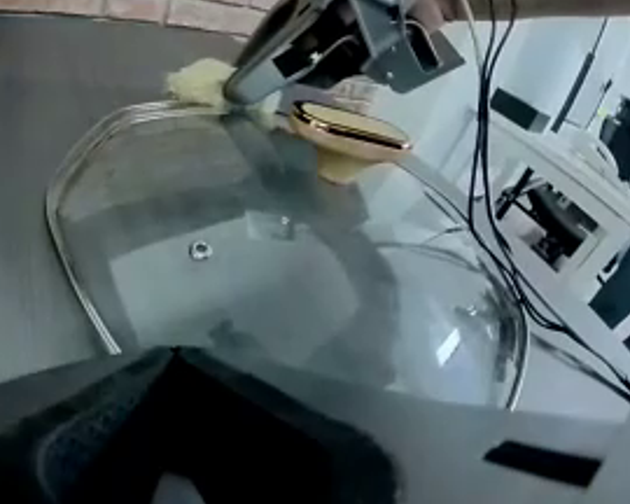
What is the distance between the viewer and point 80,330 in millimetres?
115

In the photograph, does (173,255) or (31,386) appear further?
(173,255)

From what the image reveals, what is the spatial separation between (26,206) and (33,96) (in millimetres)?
145

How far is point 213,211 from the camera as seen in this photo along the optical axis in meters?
0.197

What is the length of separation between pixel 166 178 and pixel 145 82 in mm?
175

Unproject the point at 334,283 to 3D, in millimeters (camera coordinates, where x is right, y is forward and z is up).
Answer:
(10, 192, -16)

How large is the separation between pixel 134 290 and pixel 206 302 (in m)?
0.032

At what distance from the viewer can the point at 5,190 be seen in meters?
0.133

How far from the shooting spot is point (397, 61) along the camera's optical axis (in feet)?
0.821

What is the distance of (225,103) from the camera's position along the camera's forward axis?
271 millimetres

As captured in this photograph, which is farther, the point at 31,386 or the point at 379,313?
the point at 379,313

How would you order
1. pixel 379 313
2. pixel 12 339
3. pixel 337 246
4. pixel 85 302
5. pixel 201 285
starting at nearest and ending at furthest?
pixel 12 339 < pixel 85 302 < pixel 201 285 < pixel 379 313 < pixel 337 246

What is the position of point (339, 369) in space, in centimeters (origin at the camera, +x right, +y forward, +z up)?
(1.2, 16.7, -5.3)

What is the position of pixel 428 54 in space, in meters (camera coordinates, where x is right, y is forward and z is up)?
(0.092, 0.248, 0.138)

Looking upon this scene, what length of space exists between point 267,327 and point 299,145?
0.660 feet

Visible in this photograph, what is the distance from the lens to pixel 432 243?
0.892 feet

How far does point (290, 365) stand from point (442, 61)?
9.16 inches

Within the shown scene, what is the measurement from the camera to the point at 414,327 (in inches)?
7.93

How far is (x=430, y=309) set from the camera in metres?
0.216

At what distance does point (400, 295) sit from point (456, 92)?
991 mm

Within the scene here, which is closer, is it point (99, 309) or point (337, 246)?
point (99, 309)

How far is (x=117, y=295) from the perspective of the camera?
0.430 ft

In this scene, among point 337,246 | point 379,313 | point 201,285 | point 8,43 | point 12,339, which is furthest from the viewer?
point 8,43
